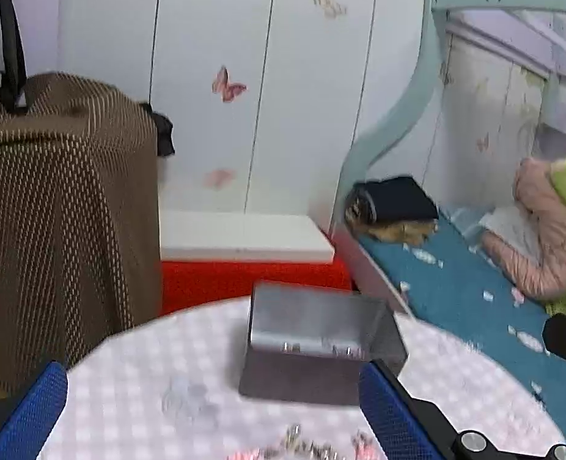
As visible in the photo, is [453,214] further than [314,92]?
Yes

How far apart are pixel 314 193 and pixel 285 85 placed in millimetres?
451

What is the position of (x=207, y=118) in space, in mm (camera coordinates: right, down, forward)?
(-262, -408, 1304)

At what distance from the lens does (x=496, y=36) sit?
4.414 ft

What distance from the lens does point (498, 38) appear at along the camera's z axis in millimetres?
1352

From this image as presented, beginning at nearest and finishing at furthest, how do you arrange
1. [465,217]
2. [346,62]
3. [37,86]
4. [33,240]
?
1. [33,240]
2. [37,86]
3. [346,62]
4. [465,217]

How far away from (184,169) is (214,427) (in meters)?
1.195

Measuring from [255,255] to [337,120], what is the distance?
63.0 cm

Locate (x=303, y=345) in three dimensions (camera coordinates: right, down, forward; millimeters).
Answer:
(25, 123, 394)

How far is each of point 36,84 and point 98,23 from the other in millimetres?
303

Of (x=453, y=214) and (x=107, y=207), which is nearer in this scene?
(x=107, y=207)

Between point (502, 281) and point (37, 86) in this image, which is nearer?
point (37, 86)

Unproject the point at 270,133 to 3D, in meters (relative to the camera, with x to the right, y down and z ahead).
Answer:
(-0.040, -0.364, 1.386)

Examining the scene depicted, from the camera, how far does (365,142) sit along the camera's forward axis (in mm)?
1471

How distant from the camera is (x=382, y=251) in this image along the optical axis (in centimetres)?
127.8

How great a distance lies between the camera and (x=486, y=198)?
68.61 inches

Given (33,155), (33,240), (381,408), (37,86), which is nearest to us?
(381,408)

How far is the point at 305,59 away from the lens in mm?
1292

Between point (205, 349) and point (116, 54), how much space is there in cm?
115.6

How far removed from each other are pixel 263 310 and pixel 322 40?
1.200 m

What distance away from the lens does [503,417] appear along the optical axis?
327mm

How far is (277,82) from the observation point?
130.8cm

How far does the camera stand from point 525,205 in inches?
51.28
